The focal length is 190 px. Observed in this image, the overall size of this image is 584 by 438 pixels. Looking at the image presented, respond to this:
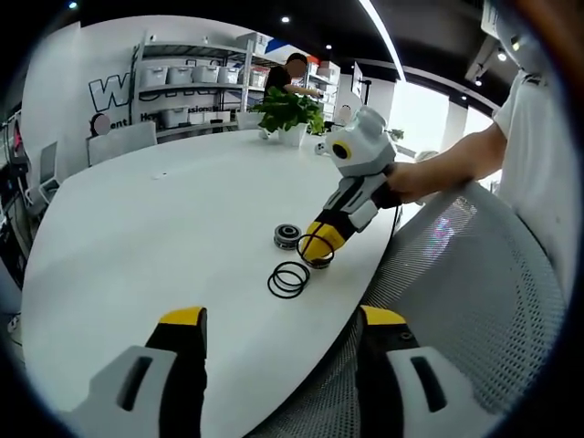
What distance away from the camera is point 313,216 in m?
0.374

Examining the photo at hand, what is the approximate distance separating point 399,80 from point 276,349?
6.328 m

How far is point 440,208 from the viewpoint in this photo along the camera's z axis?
25.7 centimetres

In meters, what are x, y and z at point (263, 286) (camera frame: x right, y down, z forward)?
(-0.031, 0.078, 0.224)

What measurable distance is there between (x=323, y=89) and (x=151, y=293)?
512.9 centimetres

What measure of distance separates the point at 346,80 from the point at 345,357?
646.7cm

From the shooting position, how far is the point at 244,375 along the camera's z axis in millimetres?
132

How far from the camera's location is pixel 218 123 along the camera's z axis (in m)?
2.112

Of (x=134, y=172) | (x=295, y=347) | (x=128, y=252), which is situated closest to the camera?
(x=295, y=347)

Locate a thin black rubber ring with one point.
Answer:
[317,250]

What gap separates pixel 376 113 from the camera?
7.26 inches

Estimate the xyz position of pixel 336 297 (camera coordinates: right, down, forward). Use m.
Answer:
(0.059, 0.093, 0.222)

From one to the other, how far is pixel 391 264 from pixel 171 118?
2.494m

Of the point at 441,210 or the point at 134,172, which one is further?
the point at 134,172

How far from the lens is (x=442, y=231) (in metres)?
0.223

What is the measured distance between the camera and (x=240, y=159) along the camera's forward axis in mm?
643

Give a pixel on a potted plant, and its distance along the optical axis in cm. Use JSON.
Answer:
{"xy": [287, 109], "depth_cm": 79.1}

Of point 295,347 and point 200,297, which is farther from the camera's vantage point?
point 200,297

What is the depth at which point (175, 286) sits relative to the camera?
0.200 m
